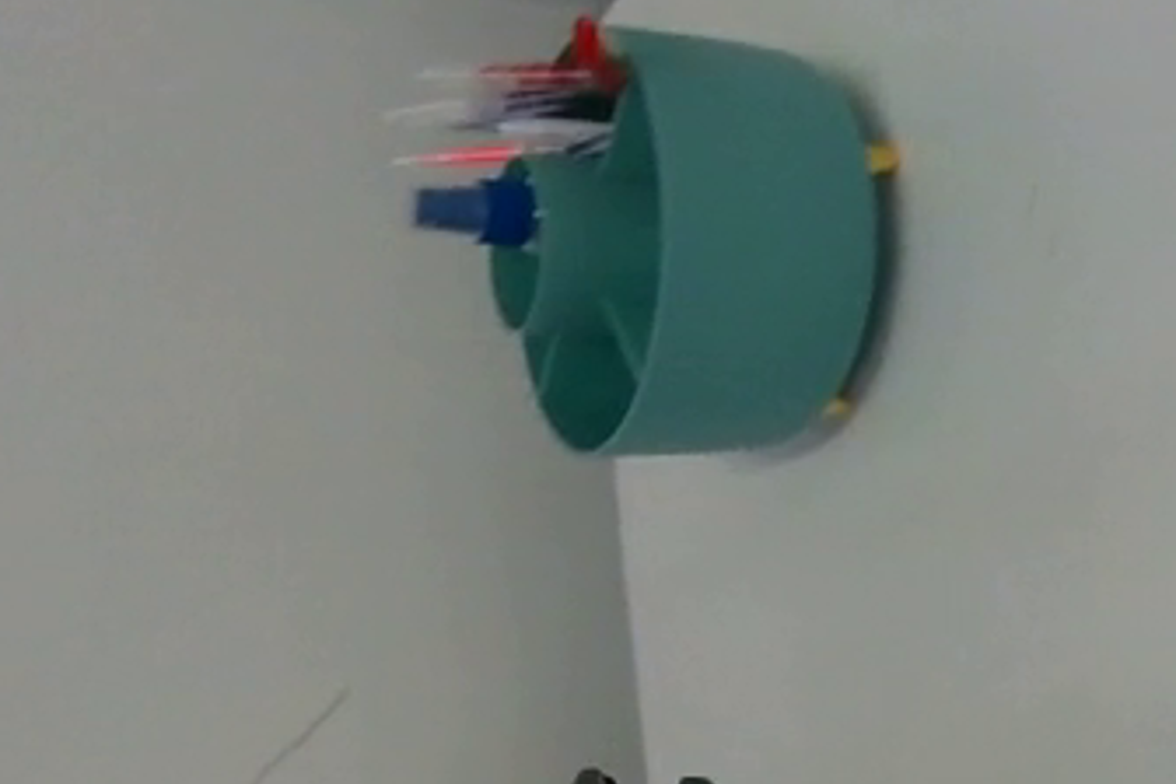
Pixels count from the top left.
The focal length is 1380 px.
Is the round teal organiser more than 0.2 m wide, edge to edge? Yes or no?
no

depth from camera for the round teal organiser
0.431 m

